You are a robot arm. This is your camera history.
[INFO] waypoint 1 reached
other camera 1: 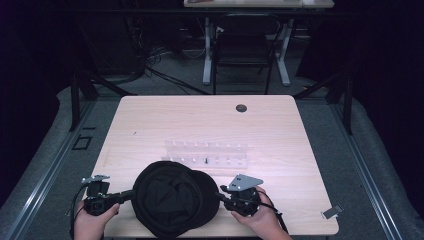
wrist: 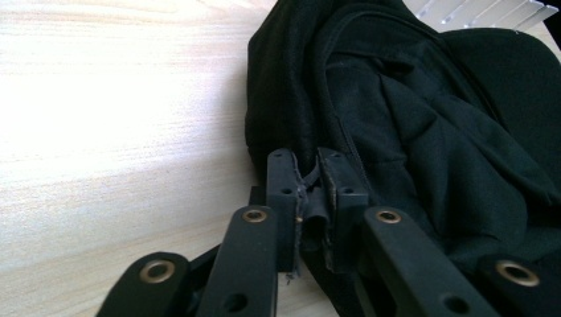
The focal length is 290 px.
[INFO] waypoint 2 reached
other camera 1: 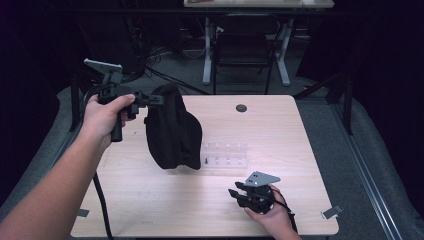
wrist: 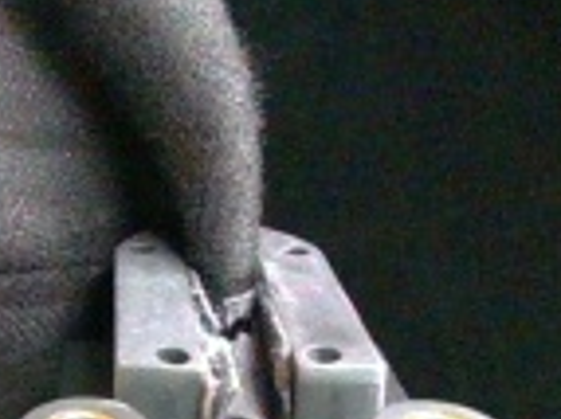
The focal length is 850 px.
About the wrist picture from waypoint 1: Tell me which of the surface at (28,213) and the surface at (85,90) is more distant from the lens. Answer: the surface at (85,90)
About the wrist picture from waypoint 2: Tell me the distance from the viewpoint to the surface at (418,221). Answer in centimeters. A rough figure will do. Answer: approx. 130 cm
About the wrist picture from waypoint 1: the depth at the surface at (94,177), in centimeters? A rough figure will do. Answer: approx. 12 cm
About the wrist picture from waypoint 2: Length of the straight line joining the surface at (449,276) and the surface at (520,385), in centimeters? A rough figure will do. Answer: approx. 18 cm
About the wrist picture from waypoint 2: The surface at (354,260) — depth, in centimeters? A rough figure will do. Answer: approx. 134 cm
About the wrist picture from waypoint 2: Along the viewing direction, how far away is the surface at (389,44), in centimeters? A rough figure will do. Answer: approx. 130 cm
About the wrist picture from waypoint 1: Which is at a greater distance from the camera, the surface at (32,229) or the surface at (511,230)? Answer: the surface at (511,230)
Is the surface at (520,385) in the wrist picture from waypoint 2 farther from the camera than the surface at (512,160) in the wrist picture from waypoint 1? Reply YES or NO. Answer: YES
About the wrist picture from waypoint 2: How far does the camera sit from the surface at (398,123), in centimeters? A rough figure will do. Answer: approx. 130 cm
